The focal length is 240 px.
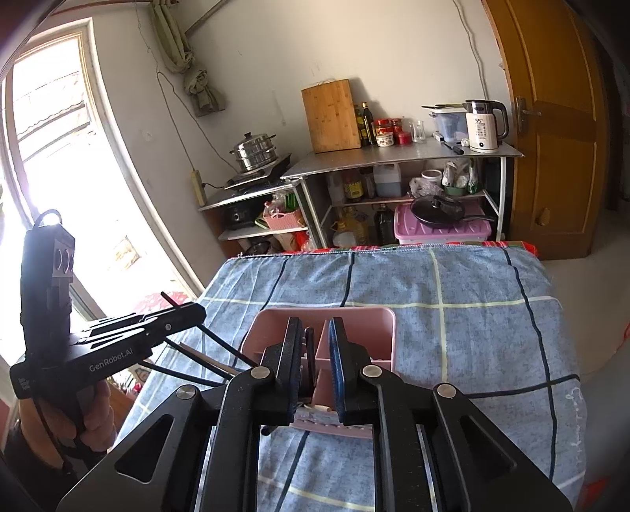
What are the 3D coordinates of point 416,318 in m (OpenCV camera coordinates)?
(0.161, 0.084, 0.350)

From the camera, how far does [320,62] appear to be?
108.3 cm

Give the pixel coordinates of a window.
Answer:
[51,157]

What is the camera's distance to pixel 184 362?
41.3cm

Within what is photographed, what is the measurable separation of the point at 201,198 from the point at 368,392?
5.275 ft

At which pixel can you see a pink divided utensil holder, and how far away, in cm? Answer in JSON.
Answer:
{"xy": [360, 329], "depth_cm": 23.8}

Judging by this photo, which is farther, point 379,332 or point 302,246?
point 302,246

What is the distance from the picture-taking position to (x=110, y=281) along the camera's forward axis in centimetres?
277.5

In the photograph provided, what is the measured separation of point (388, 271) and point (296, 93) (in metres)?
1.385

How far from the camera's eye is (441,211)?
43.60 inches

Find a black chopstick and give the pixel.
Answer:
(310, 356)

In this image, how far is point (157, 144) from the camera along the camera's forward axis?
109.2 cm

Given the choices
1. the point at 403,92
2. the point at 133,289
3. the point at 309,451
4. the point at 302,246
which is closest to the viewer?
the point at 309,451

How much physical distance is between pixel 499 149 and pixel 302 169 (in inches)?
39.26

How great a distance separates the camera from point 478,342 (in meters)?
0.276

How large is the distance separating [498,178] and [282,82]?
4.539 feet

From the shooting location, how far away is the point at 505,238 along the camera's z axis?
3.486 feet

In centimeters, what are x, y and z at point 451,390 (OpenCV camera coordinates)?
(4.6, 4.2, 6.3)

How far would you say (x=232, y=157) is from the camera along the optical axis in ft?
5.460

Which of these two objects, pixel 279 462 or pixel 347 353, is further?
pixel 279 462
